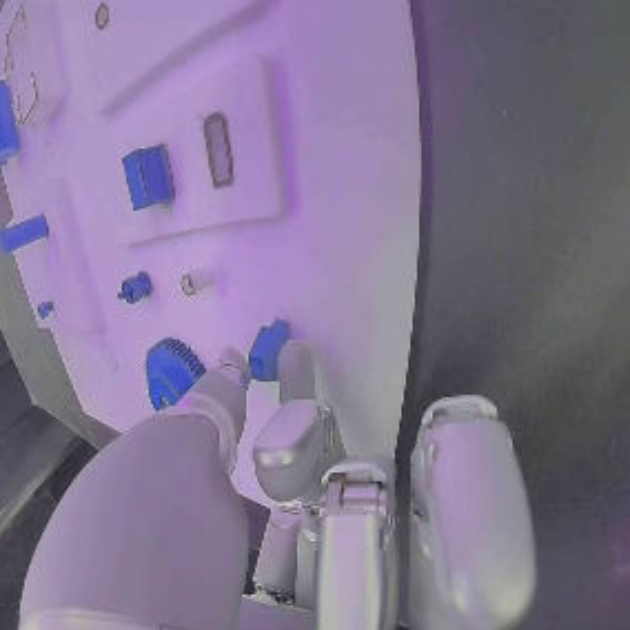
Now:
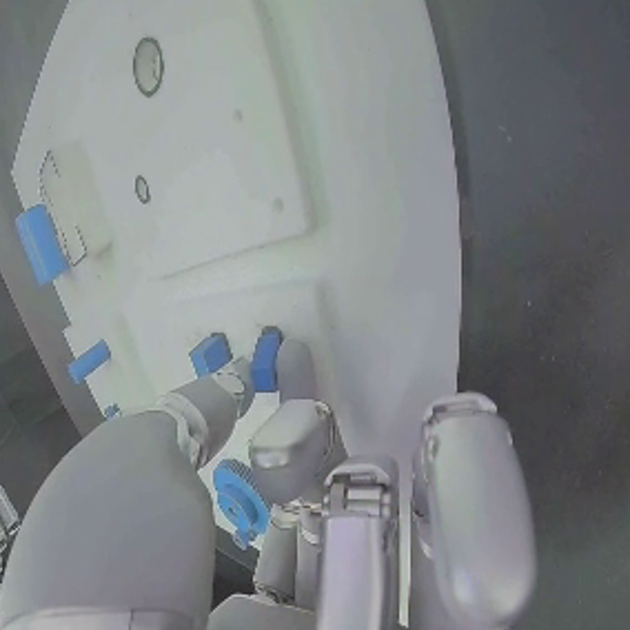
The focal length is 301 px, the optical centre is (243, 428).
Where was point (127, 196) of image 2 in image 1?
[87, 30]
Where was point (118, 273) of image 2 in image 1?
[67, 130]
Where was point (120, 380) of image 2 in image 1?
[57, 265]
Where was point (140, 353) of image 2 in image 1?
[79, 224]
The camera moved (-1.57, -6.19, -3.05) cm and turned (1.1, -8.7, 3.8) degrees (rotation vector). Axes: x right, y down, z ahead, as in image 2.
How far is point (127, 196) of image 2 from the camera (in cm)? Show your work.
Match in image 1: (87, 30)
Lens distortion: too large to triangulate
Depth by eye ≈ 14.4 cm
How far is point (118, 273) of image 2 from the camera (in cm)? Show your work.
Match in image 1: (67, 130)
Lens distortion: too large to triangulate
Depth by eye ≈ 19.7 cm
